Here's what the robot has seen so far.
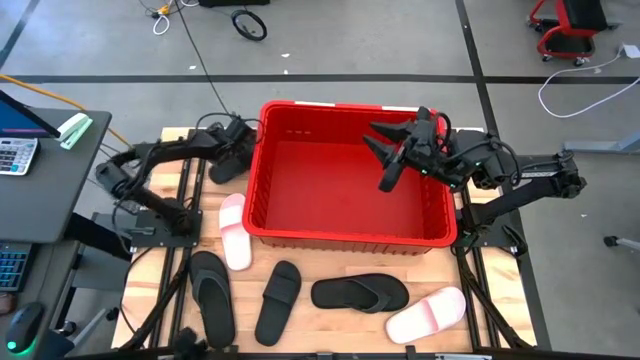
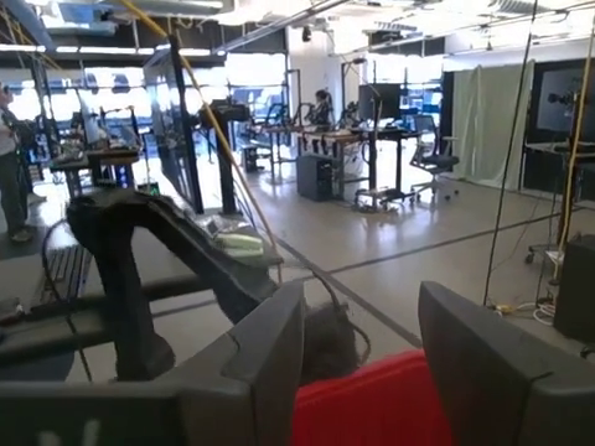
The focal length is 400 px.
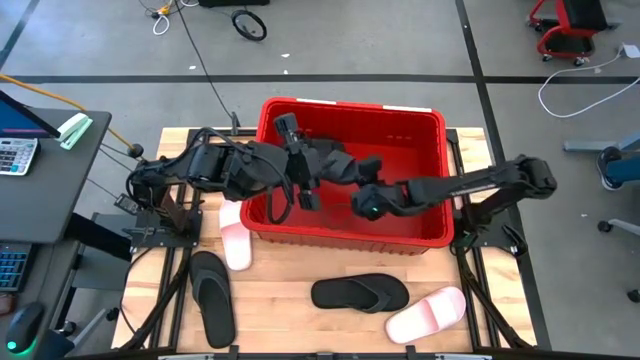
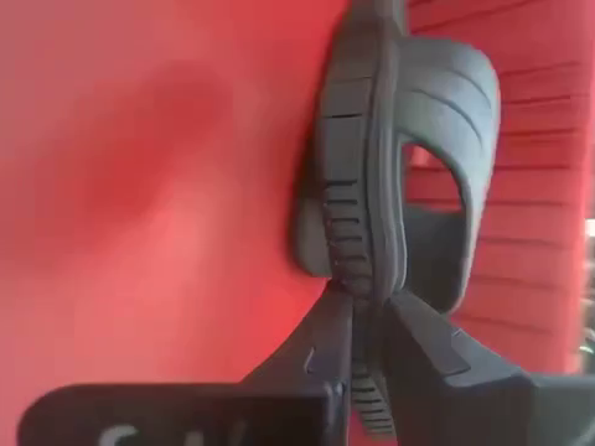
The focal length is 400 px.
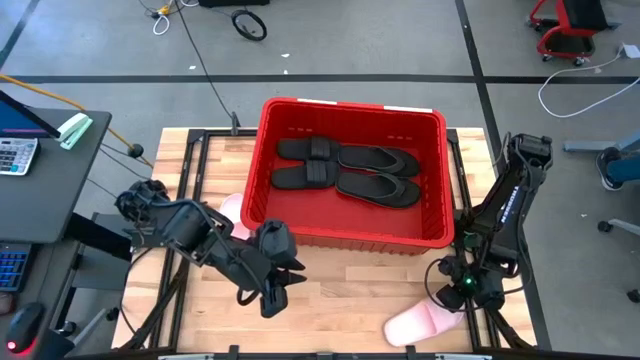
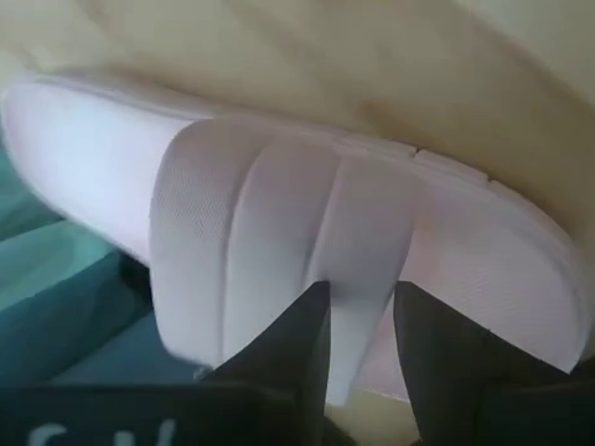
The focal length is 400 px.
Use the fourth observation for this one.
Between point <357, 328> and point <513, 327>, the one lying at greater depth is point <513, 327>.
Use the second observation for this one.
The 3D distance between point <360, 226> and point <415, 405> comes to 373 cm.
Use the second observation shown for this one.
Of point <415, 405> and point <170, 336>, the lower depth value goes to point <415, 405>.
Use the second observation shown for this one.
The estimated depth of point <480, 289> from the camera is 277 cm.
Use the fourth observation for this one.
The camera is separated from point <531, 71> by 30 cm.
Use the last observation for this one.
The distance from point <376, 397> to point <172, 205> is 14 cm.
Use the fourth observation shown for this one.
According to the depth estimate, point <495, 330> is 28 cm from the camera.
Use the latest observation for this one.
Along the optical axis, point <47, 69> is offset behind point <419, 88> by 10 cm.
